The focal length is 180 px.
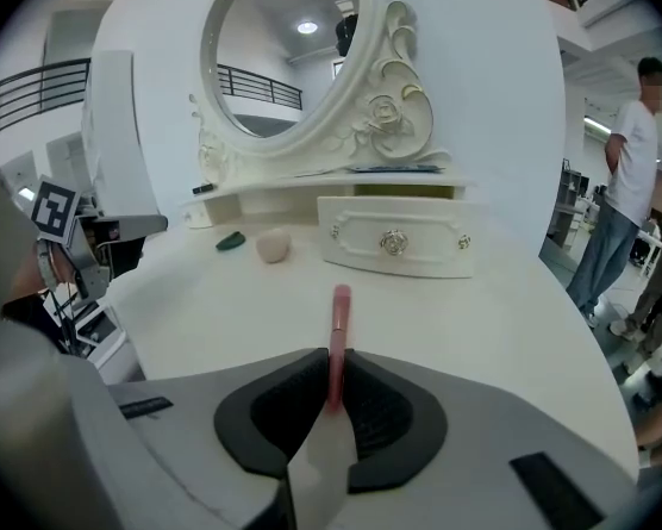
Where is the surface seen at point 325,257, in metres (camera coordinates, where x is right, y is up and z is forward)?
(-0.006, 0.008, 0.210)

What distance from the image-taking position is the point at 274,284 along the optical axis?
193 millimetres

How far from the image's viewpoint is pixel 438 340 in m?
0.110

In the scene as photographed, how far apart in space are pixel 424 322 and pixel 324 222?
13.7cm

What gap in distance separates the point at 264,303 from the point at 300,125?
0.345 metres

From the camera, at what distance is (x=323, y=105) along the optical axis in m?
0.266

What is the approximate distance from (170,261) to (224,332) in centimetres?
27.4

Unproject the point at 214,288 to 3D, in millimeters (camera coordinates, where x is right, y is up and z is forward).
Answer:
(-141, -30, 198)

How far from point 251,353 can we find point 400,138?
1.205 feet

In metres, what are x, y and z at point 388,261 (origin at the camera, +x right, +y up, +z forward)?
(0.056, 0.003, 0.169)

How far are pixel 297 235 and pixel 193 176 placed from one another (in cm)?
55.3

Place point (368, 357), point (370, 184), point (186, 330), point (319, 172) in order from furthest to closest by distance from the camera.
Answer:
1. point (319, 172)
2. point (370, 184)
3. point (186, 330)
4. point (368, 357)

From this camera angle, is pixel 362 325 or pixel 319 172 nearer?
pixel 362 325

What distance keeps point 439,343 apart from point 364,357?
2.28 inches

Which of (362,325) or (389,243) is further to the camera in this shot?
(389,243)

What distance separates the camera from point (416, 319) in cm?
12.8

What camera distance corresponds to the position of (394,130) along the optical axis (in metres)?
0.252

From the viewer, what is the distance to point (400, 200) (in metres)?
0.144

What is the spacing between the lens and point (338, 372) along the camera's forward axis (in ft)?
0.323

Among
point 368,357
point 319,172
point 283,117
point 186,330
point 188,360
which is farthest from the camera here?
point 283,117

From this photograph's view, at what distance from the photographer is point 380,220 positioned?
15.8 centimetres

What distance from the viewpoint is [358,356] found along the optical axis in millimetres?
95

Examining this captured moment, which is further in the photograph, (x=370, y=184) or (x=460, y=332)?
(x=370, y=184)
